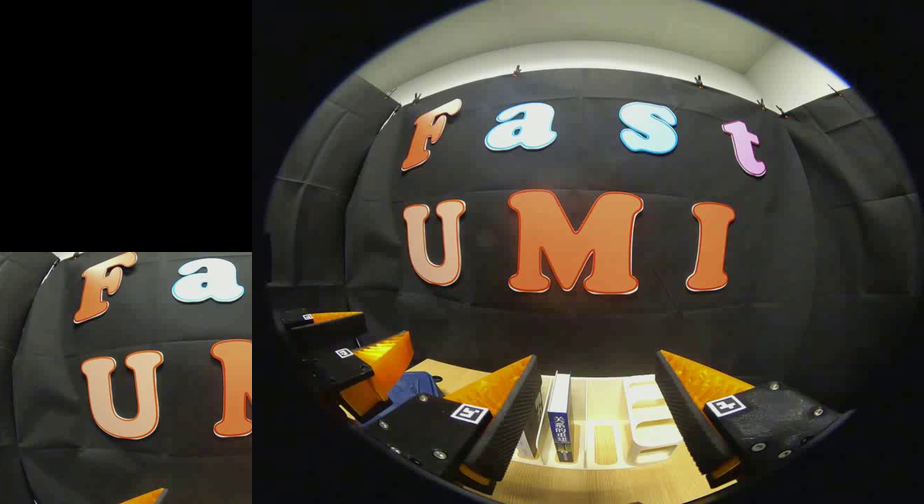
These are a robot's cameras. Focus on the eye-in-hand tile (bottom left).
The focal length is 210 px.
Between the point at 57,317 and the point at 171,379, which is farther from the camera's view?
the point at 57,317

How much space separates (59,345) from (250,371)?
0.709 m

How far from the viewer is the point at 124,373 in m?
0.674

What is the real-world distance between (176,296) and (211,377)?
1.070 feet

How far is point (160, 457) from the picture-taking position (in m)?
0.622

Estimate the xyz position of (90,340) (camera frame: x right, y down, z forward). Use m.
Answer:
(-0.137, -0.152, 0.747)

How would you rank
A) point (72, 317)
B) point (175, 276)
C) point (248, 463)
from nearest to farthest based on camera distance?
point (248, 463) → point (175, 276) → point (72, 317)

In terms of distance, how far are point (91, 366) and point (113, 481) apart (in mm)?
468

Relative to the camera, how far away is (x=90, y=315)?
2.511ft

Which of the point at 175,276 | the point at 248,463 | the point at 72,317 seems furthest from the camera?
the point at 72,317

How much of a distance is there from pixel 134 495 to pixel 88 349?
61.8 cm

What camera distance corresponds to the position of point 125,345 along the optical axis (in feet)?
2.222

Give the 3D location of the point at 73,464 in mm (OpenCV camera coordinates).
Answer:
(-234, 353, 725)

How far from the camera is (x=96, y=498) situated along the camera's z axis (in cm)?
70.3

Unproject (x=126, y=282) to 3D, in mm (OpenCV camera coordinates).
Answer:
(-34, -401, 715)

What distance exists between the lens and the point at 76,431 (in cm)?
74.1

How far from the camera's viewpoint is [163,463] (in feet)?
2.025

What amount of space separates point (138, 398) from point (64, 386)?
30.7 centimetres

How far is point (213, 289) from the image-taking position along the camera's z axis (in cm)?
56.6

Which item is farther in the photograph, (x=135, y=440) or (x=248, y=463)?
(x=135, y=440)

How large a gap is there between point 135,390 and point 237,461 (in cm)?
41.1

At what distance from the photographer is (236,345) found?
0.520m

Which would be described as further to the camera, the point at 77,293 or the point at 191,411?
the point at 77,293
